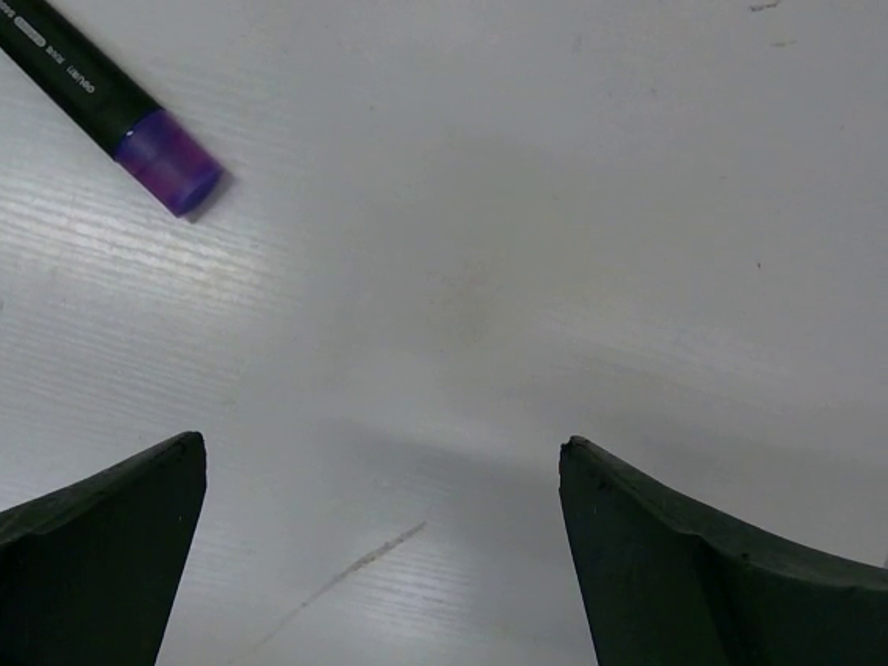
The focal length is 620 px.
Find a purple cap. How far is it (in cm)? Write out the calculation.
Position in the image: (163, 156)
Endpoints: (146, 186), (193, 139)
Size in the image = √((193 - 146)² + (186 - 139)²) = 66 px
True size ≈ 2.5 cm
Distance from the camera = focal length · true size / size in the image = 620 · 2.5 / 66 = 23.5 cm
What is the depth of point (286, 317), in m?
0.250
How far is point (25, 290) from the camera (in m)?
0.243
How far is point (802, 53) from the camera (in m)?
0.253
